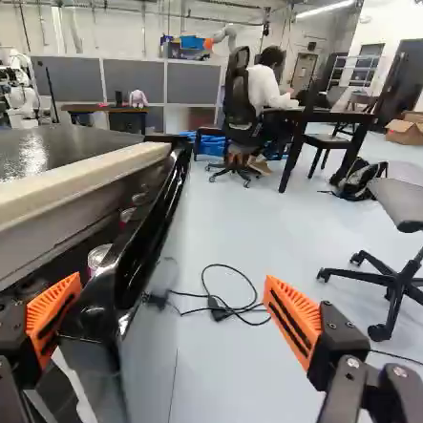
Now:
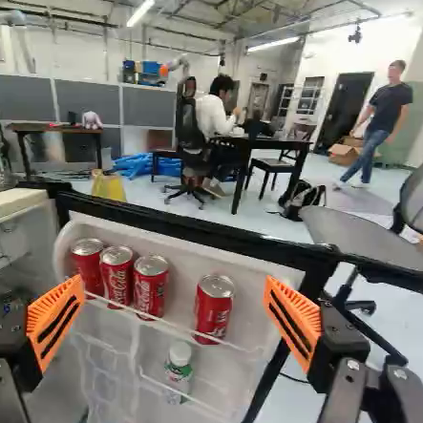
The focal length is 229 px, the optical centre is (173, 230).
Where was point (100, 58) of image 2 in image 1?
[138, 35]
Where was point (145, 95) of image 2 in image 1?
[190, 70]
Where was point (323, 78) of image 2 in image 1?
[382, 46]
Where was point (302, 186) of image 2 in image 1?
[360, 163]
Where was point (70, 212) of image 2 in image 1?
[188, 163]
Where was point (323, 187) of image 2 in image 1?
[384, 164]
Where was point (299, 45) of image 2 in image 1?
[355, 9]
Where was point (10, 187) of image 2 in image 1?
[140, 141]
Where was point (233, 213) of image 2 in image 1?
[281, 192]
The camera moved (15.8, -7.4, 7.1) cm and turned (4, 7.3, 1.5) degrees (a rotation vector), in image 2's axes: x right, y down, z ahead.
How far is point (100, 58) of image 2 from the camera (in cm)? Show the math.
In image 1: (138, 35)
Lens distortion: small
Corrected for the turn = (138, 35) rotated by (-4, -7.3, -1.5) degrees = (105, 57)
Parallax in x = 105 - 100 = 5 px, too small to triangulate
Depth by eye: about 634.9 cm
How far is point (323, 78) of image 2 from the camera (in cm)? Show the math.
In image 1: (382, 46)
Lens distortion: too large to triangulate
Depth by eye: about 616.7 cm
